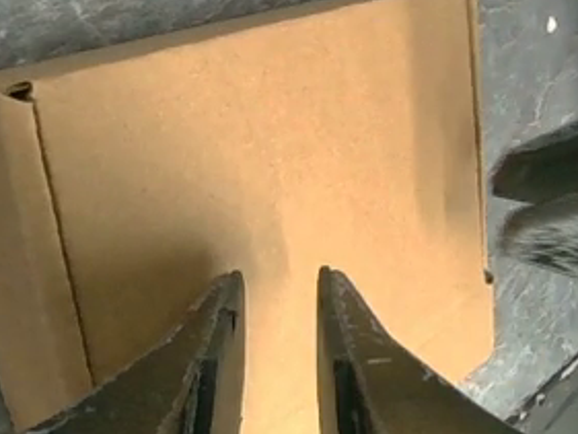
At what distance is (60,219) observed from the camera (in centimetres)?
12.3

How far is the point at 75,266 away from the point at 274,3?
0.294ft

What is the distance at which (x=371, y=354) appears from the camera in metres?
0.102

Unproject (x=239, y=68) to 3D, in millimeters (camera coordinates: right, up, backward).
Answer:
(-9, 27, -145)

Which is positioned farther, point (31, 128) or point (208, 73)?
point (208, 73)

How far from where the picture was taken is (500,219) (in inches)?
11.26

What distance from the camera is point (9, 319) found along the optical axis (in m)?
0.135

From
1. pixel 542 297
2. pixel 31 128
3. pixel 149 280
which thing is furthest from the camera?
pixel 542 297

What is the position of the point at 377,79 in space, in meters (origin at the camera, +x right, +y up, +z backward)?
(0.019, 0.030, -0.176)

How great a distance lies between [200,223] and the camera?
144 millimetres

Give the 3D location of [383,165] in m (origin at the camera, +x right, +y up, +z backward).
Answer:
(0.021, 0.012, -0.183)

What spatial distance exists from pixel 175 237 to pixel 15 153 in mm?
33

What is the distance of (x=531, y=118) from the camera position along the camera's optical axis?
0.297m

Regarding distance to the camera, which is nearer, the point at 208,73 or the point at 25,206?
the point at 25,206

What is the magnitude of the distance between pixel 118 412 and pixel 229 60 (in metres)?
0.077

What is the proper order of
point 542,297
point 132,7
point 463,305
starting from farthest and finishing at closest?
point 542,297 > point 463,305 > point 132,7

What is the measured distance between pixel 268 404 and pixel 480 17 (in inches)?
6.03

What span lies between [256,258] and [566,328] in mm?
238

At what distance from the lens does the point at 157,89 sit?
13.2 centimetres

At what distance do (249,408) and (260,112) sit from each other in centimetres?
5.8

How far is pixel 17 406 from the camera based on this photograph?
0.477 ft

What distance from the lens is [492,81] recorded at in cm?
27.1
